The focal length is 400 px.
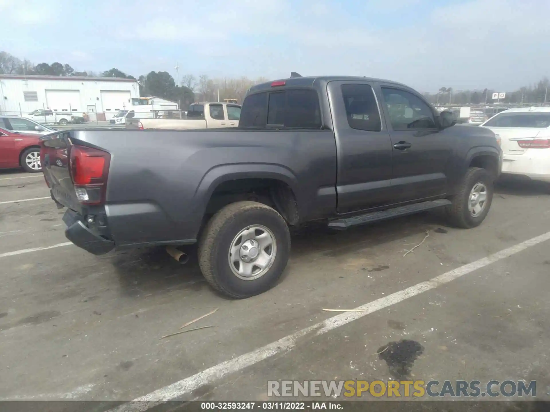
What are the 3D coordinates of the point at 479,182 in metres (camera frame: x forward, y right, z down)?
(5.48, 2.79, -0.32)

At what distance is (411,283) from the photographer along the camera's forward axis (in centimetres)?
394

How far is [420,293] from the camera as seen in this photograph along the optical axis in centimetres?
372

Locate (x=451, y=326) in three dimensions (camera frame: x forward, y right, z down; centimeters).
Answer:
(317, 138, 95)

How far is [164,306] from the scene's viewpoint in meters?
3.52

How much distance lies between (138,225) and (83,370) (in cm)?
105

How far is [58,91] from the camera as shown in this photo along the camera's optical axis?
4831 cm

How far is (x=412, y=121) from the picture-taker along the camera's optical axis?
470 cm

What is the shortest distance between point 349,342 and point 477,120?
12.6m

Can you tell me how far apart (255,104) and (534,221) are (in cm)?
448

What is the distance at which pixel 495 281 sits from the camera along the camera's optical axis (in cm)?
396

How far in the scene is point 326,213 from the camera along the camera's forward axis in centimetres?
404

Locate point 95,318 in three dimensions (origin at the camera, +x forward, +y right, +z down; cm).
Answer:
(332, -148, 92)

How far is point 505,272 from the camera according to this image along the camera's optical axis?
4164 mm

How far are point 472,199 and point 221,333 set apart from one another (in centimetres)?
410

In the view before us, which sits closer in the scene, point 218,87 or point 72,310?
point 72,310

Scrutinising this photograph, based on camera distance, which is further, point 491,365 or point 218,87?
point 218,87

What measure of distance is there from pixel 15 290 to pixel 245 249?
2253 millimetres

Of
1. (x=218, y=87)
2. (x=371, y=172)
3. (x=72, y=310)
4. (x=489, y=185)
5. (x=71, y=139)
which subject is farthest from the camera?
(x=218, y=87)

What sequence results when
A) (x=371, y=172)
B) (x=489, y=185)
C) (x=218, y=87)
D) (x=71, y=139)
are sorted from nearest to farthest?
(x=71, y=139), (x=371, y=172), (x=489, y=185), (x=218, y=87)

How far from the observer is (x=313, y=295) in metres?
3.69

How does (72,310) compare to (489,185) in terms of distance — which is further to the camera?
(489,185)

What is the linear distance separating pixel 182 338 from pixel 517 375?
2.32 meters
